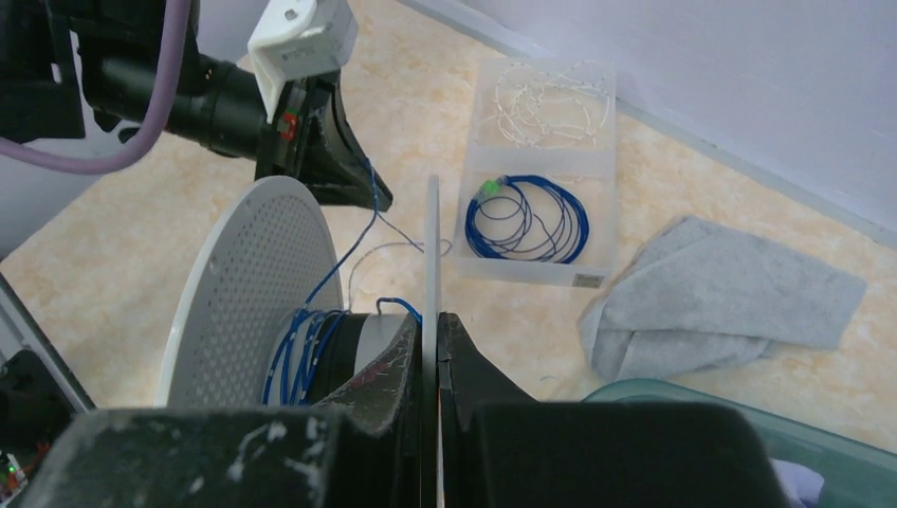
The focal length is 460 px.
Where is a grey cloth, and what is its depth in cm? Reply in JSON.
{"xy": [717, 295], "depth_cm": 44.7}
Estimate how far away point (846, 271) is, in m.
0.484
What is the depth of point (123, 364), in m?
0.555
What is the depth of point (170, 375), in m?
0.110
